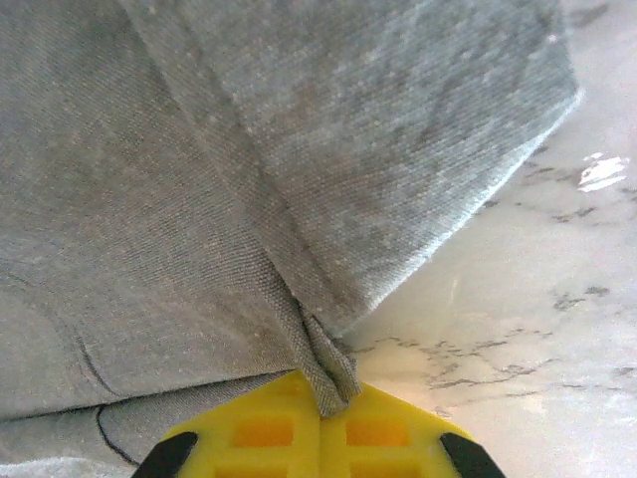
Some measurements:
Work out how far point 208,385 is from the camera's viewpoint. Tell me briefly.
Somewhere near 4.2 inches.

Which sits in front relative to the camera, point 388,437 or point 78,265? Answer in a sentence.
It's point 388,437.

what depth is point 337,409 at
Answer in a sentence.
The depth is 2.8 inches.

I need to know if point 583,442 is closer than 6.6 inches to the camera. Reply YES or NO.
YES

